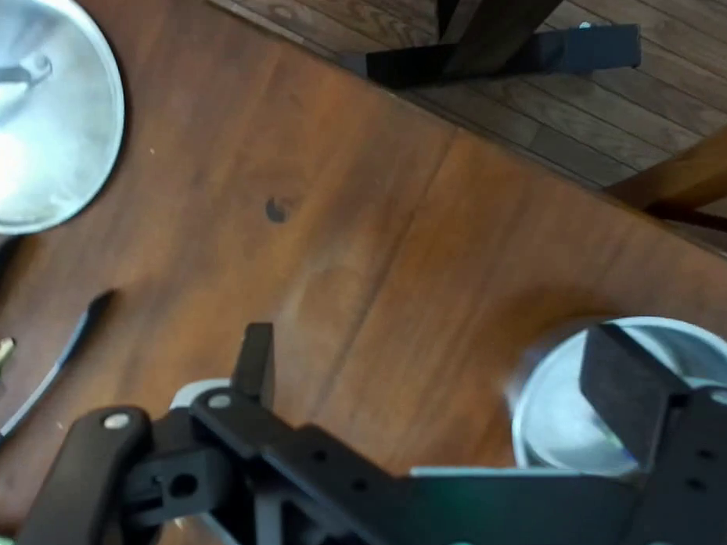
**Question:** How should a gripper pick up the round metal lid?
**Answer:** Grasp it by the handle on top and lift it straight up, keeping it level.

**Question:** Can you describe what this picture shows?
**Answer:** A black gripper is held over a brown wooden table with a round metal lid, a round metal container and a thin curved utensil-like object on it.

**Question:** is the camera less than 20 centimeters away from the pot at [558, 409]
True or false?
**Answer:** false

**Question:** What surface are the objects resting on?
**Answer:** A brown wooden table

